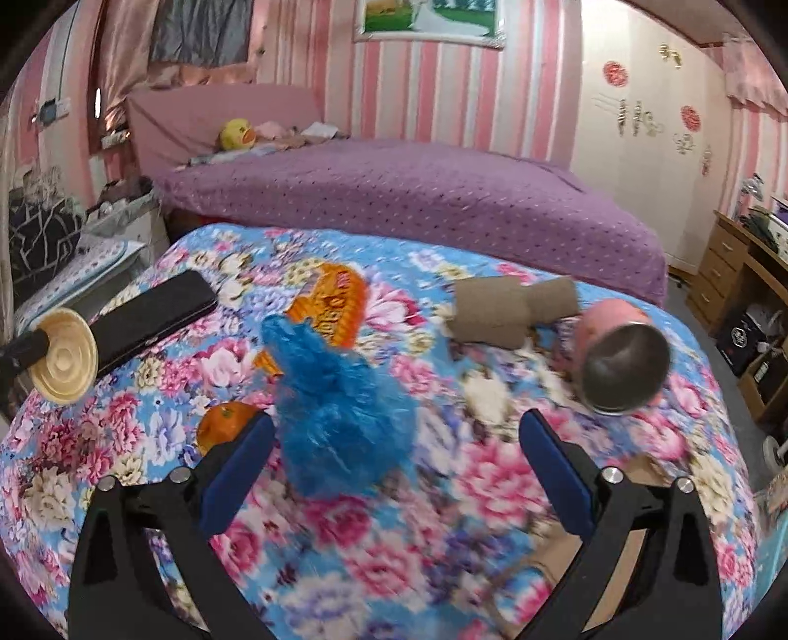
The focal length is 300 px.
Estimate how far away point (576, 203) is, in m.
0.79
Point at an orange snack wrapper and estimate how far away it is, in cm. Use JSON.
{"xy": [330, 305], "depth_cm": 25.3}
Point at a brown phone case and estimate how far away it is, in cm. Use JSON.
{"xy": [566, 556], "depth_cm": 10.3}
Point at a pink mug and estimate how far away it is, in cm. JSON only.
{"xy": [620, 364], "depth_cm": 19.3}
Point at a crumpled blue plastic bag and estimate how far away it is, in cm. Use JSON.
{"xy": [340, 408], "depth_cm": 13.4}
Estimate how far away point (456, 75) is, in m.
1.92
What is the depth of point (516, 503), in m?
0.13
